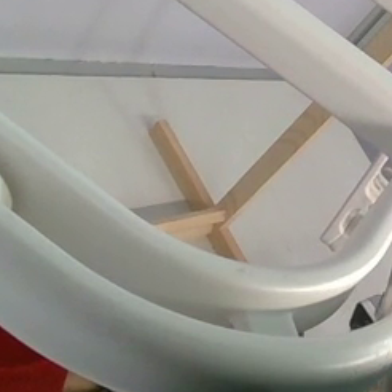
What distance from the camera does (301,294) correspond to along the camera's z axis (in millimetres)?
128

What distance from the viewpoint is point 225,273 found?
13.0 centimetres

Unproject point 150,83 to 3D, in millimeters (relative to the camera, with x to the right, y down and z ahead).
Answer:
(-50, -135, 882)

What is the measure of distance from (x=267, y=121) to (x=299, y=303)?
2.755ft

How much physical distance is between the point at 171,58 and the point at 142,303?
2.726ft

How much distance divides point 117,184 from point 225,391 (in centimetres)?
66.2

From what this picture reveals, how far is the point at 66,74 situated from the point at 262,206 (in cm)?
26.5

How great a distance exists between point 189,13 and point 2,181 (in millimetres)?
773

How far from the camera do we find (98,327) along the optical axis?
11.6 cm

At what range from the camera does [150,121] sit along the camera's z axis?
2.776 feet

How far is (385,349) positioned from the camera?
0.115m

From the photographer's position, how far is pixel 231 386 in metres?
0.110

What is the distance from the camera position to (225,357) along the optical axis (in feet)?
0.361

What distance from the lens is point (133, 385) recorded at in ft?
0.382

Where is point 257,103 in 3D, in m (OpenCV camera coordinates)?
(0.087, -0.129, 0.967)

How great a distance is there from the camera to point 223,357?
110mm

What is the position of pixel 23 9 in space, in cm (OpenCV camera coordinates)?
(-16.5, -18.5, 75.8)
